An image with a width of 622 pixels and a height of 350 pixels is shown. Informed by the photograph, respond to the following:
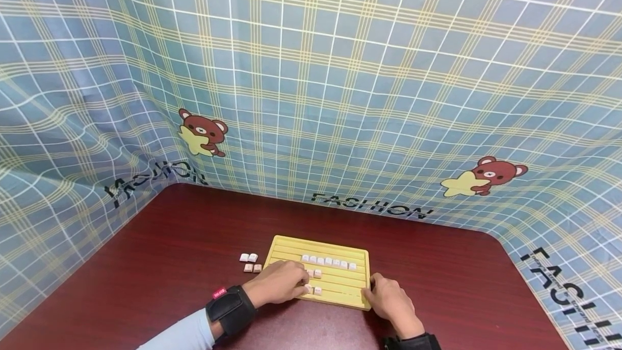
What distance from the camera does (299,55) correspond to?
1.239 ft

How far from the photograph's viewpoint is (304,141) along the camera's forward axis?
49.4 cm

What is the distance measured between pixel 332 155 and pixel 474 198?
1.273 ft

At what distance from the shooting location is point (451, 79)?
386 mm

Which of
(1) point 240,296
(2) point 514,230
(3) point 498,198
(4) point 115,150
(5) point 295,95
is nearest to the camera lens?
(1) point 240,296

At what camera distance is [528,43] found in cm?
33.6

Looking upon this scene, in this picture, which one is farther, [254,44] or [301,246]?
[301,246]

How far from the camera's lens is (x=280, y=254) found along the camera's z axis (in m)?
0.560

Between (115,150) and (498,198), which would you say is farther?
(498,198)

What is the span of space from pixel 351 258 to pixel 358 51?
1.566 ft

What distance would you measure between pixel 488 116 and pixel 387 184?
0.242 meters

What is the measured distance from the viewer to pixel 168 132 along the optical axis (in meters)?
0.585

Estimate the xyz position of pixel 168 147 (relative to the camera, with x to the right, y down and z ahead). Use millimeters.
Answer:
(-365, -77, 610)

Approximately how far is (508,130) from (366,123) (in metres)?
0.259

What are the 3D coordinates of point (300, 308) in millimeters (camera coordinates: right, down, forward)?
(-22, 295, 478)

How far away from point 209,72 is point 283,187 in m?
0.348

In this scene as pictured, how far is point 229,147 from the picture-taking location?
53.3 centimetres

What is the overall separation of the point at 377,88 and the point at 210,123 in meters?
0.332

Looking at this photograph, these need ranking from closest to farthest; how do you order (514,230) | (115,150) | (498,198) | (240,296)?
(240,296)
(115,150)
(498,198)
(514,230)

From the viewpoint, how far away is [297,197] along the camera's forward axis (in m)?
0.692

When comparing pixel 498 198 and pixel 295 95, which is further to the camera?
pixel 498 198

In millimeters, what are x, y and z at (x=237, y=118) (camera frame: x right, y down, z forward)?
(-144, -122, 465)

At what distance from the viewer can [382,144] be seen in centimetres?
48.4
